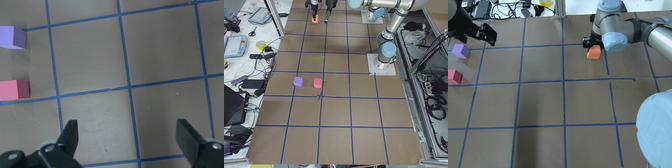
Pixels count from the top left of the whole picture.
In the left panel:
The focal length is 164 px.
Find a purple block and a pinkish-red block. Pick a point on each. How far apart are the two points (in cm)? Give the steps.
Purple block: at (12, 37), depth ≈ 49.5 cm
Pinkish-red block: at (14, 90), depth ≈ 49.6 cm
Gap across the image ≈ 16.1 cm
Depth gap = 49.6 - 49.5 = 0.1 cm
Straight-line distance = √(gap across the image² + depth gap²) = √(16.1² + 0.1²) = 16.1 cm
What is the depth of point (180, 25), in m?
0.519
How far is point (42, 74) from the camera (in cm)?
55.0
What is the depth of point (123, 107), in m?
0.529
